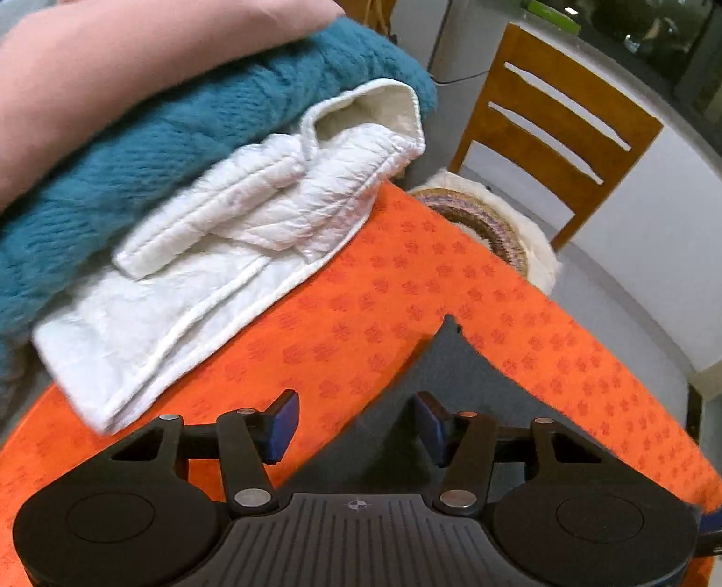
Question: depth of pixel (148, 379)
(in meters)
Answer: Approx. 0.146 m.

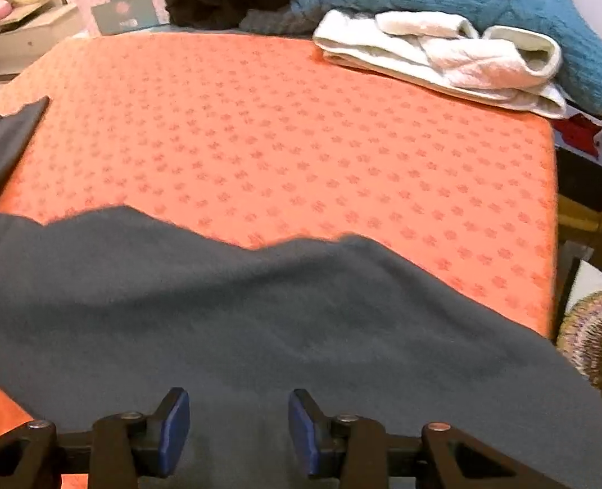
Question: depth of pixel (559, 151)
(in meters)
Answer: Approx. 0.762 m.

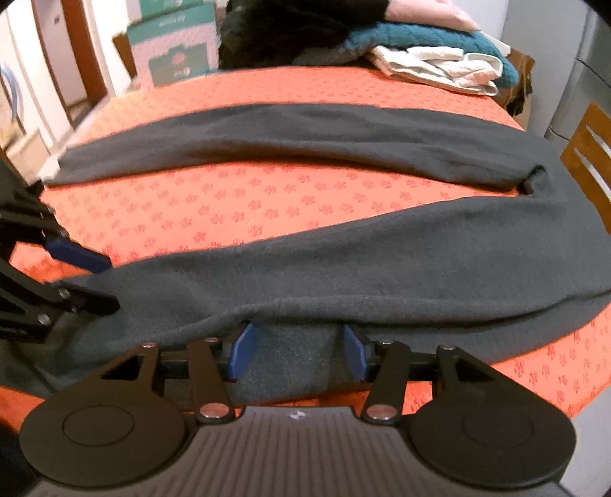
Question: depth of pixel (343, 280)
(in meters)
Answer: Approx. 0.186 m.

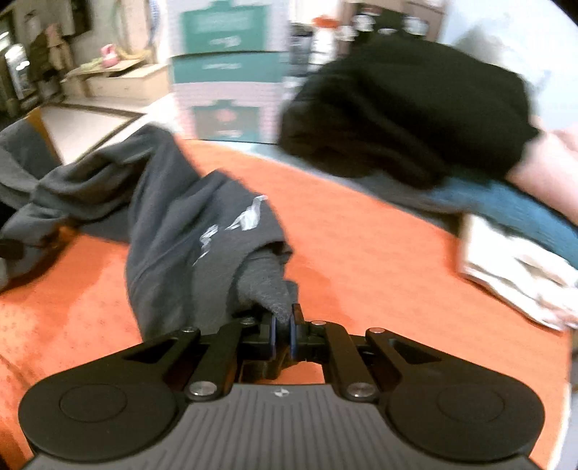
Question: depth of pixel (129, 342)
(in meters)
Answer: Approx. 0.213 m.

